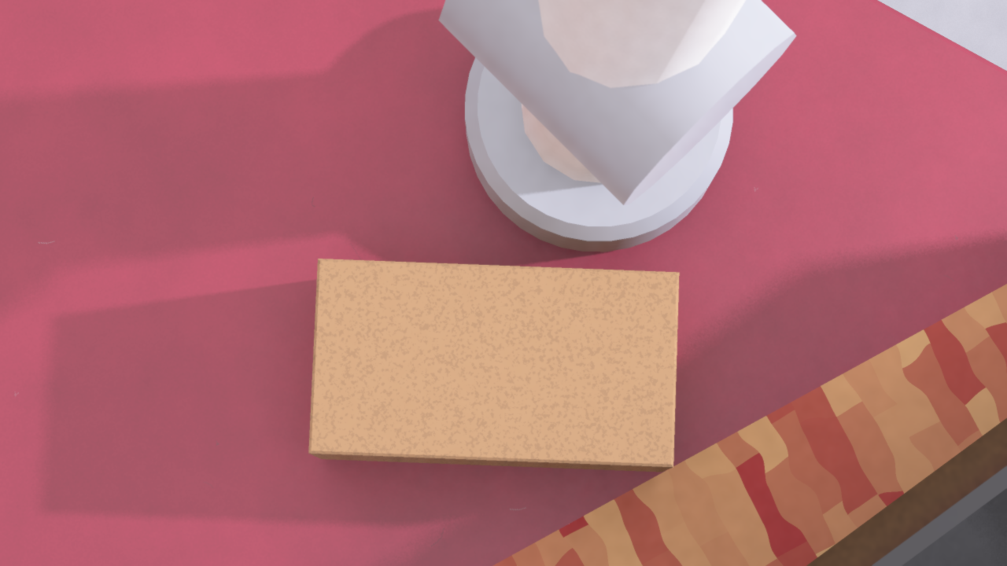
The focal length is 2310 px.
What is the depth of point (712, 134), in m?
0.72
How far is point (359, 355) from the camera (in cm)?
69.6
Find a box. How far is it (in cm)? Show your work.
Location: (494, 365)
Endpoints: (313, 358), (676, 372)
Span in pixels = sqrt((676 - 313)**2 + (372 - 358)**2) = 363 px
Actual span ~ 10.9 cm
Depth = focal length * actual span / span in pixels = 2310 * 10.9 / 363 = 69.4 cm
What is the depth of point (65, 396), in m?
0.75
